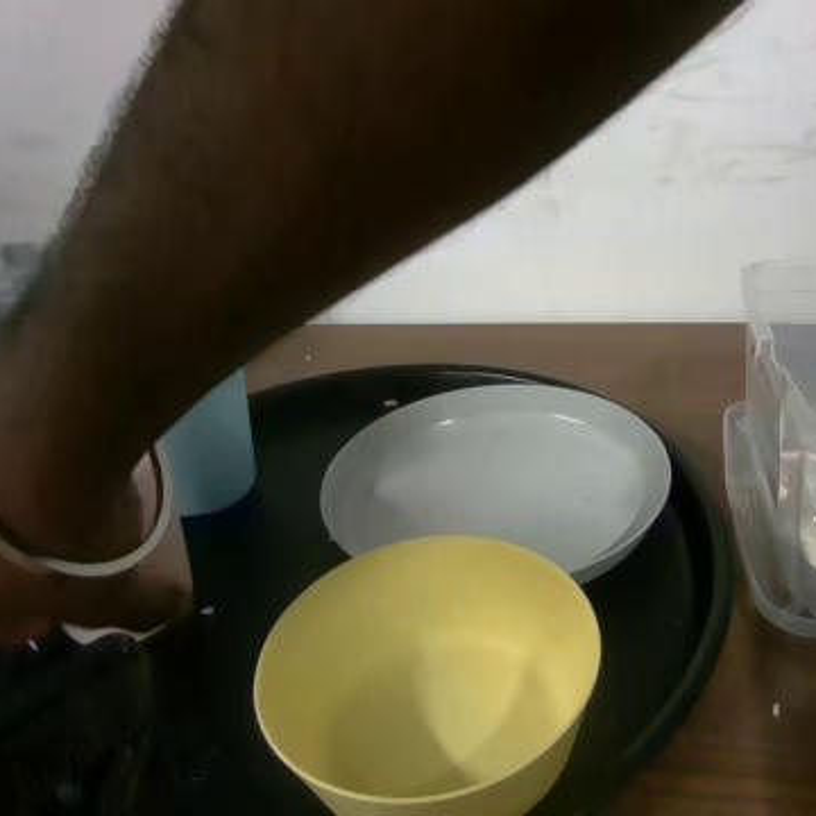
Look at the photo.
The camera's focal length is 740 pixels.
Operator: How close are the fingertips to the plate at pixel (x=529, y=465), distance-wise?
Robot: About 342 millimeters from the plate at pixel (x=529, y=465).
Operator: Pick whichever of the round tray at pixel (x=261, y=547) and the bowl at pixel (x=434, y=649) is closer to the fingertips.
Robot: Should be the bowl.
